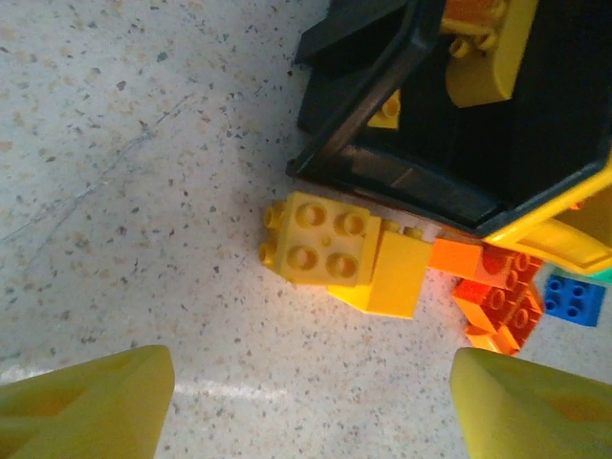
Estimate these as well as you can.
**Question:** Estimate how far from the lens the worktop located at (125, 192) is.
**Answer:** Close to 141 mm.

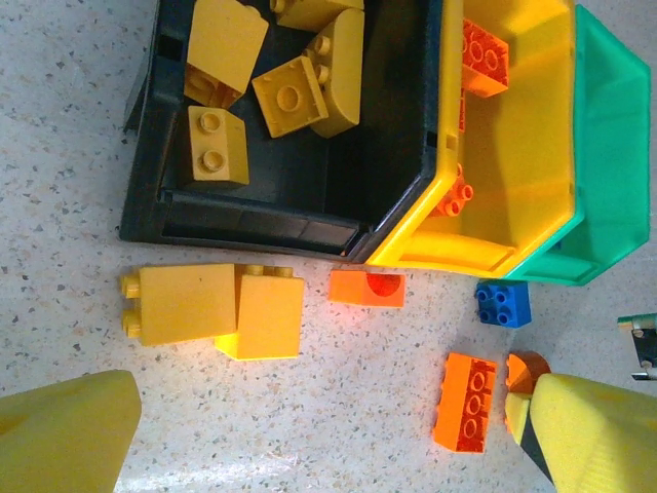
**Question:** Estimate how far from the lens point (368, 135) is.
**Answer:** Close to 208 mm.

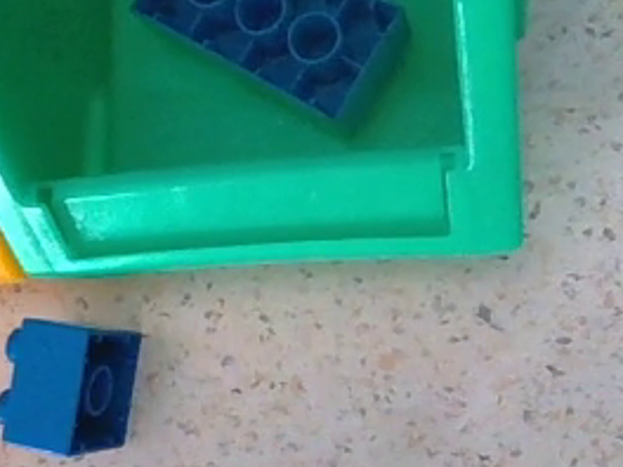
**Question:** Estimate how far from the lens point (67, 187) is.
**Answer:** Close to 210 mm.

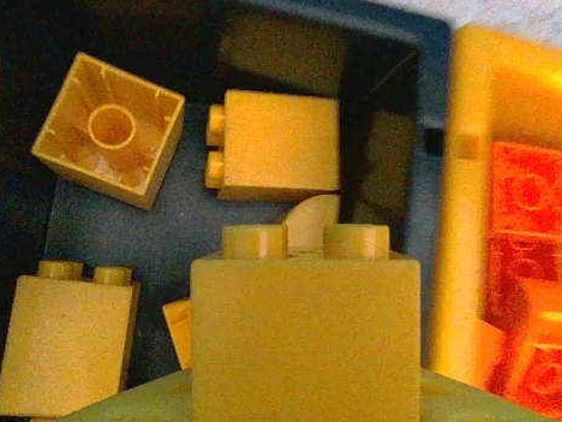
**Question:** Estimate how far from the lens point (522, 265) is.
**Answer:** Close to 176 mm.

